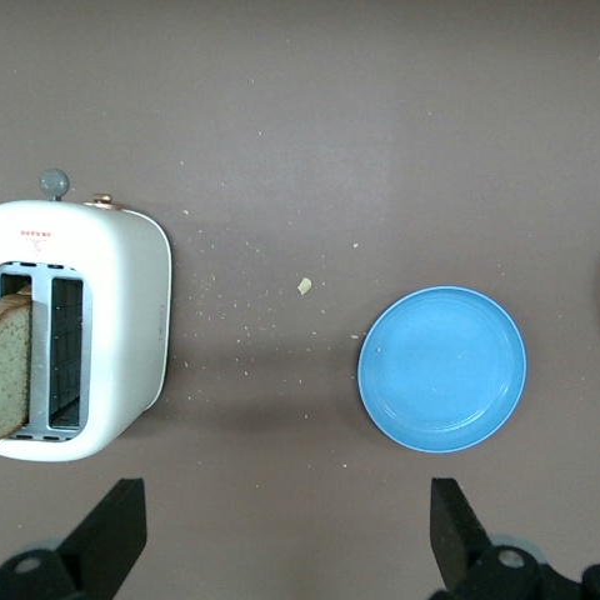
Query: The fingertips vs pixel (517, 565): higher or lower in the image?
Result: higher
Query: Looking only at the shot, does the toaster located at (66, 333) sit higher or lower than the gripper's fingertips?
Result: higher
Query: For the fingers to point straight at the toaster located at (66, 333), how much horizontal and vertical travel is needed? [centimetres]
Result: left by 22.0 centimetres; up by 1.3 centimetres
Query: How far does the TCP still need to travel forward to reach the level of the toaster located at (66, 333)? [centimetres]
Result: roughly 27.4 centimetres
